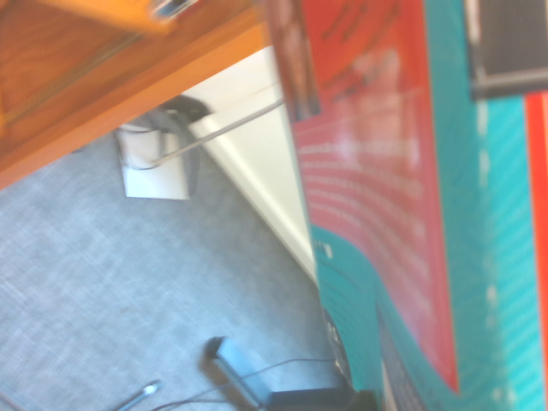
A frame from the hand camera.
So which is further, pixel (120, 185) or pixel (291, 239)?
Pixel (291, 239).
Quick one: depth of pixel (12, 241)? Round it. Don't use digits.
One hundred nineteen centimetres.
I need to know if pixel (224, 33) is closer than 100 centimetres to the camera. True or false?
True.
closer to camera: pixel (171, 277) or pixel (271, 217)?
Pixel (171, 277).
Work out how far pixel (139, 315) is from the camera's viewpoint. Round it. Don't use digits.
One hundred forty-three centimetres.
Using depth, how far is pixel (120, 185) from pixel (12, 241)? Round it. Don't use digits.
Thirty-six centimetres.
